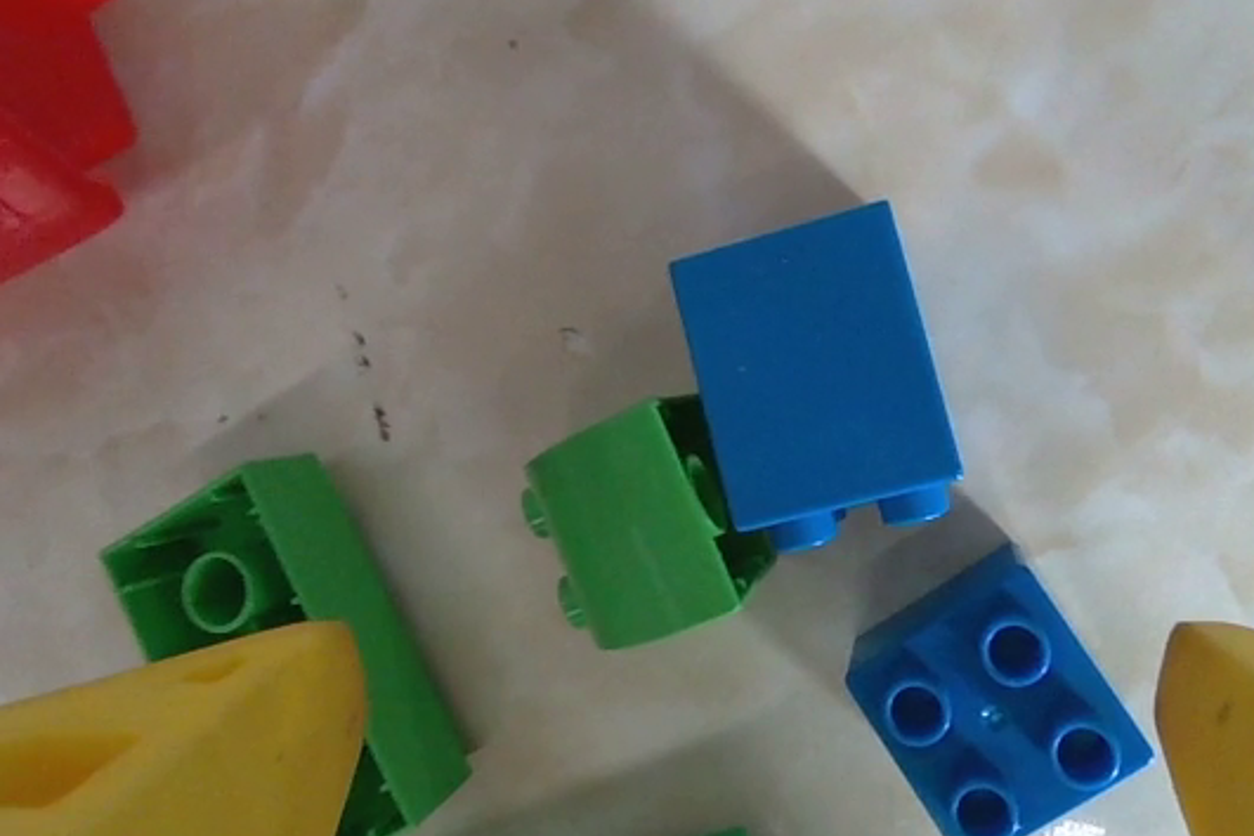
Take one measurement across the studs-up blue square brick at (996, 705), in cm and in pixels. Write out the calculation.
Actual size ≈ 3.0 cm
Opposite edges: (901, 767), (1083, 649)
Apparent size = √((1083 − 901)² + (767 − 649)²) = 217 px
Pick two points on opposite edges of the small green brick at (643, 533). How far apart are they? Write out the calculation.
Actual size ≈ 3.1 cm
Opposite edges: (591, 427), (691, 628)
Apparent size = √((691 − 591)² + (628 − 427)²) = 225 px
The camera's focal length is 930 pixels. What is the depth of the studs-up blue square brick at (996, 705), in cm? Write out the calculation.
Distance from the camera = focal length × actual size ÷ apparent size = 930 × 3.0 ÷ 217 = 12.9 cm
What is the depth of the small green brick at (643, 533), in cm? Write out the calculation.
Distance from the camera = focal length × actual size ÷ apparent size = 930 × 3.1 ÷ 225 = 12.8 cm
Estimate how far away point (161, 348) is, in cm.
17.9
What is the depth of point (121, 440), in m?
0.180
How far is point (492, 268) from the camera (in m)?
0.168
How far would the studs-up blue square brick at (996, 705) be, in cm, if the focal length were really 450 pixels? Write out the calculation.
Distance from the camera = focal length × actual size ÷ apparent size = 450 × 3.0 ÷ 217 = 6.2 cm
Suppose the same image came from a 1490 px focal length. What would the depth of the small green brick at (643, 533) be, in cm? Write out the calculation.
Distance from the camera = focal length × actual size ÷ apparent size = 1490 × 3.1 ÷ 225 = 20.5 cm
